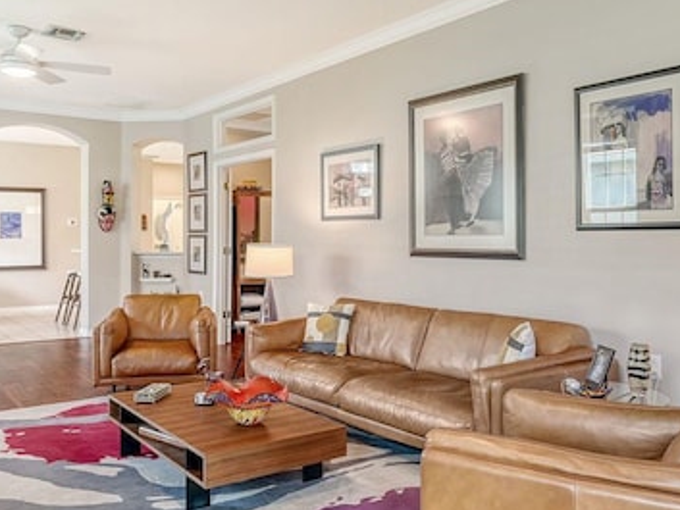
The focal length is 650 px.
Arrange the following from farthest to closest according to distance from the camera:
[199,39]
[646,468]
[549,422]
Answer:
[199,39] → [549,422] → [646,468]

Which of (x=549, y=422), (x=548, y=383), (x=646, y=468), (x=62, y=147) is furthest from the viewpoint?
(x=62, y=147)

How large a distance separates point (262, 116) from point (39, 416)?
176 inches

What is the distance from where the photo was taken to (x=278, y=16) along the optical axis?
4.74 metres

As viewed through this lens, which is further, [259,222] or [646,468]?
[259,222]

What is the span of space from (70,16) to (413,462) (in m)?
3.85

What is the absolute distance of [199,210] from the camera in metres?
7.96

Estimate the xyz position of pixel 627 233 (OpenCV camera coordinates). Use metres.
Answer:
(1.58, -0.12, 3.61)

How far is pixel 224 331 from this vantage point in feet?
25.6

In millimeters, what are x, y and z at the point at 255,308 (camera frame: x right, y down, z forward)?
(-1170, 741, 8999)

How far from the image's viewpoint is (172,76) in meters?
6.47

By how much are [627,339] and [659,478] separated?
204cm

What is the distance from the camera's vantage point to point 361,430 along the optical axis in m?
4.02

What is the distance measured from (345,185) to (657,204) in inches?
107

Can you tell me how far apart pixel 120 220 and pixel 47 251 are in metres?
3.42

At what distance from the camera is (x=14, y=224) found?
10816 mm

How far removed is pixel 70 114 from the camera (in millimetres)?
8113

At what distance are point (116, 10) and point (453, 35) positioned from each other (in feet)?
7.81

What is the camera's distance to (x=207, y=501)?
306 cm

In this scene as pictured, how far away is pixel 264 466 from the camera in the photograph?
2987 mm

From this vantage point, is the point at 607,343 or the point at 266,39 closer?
the point at 607,343

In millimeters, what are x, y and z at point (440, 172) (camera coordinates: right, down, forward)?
(718, -595, 4701)

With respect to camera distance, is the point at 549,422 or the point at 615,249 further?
the point at 615,249
